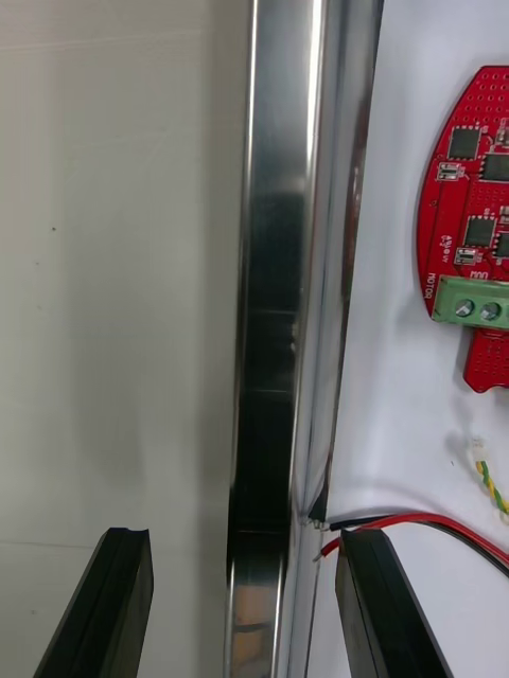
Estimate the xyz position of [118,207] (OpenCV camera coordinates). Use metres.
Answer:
(-0.029, -0.030, 0.096)

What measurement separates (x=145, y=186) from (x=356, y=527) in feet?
0.337

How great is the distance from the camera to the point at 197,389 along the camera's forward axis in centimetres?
10.7

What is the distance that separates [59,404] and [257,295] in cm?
7.0

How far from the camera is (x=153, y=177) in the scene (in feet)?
0.307

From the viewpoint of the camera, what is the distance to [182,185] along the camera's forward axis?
9.4 centimetres

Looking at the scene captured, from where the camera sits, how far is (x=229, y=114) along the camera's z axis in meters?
0.089

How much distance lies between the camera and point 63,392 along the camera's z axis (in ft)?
0.357

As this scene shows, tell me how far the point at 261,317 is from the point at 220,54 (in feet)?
0.193

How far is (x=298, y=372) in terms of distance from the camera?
0.072 meters

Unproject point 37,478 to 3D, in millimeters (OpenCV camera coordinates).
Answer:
(-58, 39, 116)

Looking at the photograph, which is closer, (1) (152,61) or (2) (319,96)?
(2) (319,96)

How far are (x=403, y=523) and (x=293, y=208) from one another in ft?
0.302

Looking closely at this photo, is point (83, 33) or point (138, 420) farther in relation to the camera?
point (138, 420)

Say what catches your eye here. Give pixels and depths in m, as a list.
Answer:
- board [476,221]: 0.089 m

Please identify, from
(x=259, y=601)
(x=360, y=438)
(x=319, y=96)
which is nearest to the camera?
(x=319, y=96)

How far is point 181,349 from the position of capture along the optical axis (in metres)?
0.104

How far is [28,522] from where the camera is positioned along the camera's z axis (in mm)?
120
